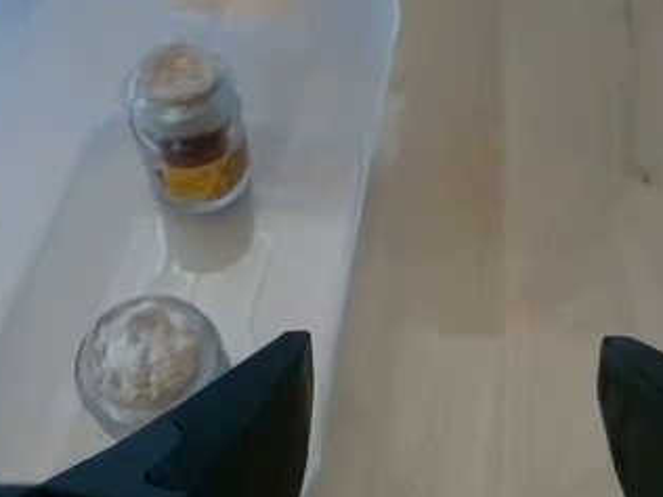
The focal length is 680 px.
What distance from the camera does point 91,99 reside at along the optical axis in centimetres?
31.3

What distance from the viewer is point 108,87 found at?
0.318m

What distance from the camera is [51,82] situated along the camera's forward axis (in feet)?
1.046

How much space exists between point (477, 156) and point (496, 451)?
13.0 centimetres

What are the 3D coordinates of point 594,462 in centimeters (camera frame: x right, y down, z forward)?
(9.1, 7.4, 22.7)

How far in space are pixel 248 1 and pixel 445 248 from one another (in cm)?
17.2

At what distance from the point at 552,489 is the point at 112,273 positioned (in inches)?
7.02

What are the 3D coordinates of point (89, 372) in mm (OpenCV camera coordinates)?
(-64, 33, 184)

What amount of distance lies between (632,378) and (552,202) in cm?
20.6

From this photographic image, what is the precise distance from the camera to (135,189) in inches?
11.30

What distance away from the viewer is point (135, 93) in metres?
0.238

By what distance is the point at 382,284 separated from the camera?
0.264 metres

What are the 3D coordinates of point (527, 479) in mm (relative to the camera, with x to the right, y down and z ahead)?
(66, 78, 225)

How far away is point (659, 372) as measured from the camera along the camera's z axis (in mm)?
86

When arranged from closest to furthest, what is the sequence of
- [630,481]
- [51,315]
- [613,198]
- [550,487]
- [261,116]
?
[630,481], [550,487], [51,315], [613,198], [261,116]

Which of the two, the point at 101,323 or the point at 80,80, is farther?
the point at 80,80

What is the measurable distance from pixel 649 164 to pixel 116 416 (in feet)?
0.801

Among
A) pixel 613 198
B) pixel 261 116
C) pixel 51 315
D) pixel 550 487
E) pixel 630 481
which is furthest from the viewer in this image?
pixel 261 116

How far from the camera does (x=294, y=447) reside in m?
0.092

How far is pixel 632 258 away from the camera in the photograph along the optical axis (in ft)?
0.886

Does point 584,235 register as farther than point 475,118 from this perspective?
No

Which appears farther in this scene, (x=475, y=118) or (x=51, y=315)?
(x=475, y=118)

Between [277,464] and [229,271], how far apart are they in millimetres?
186
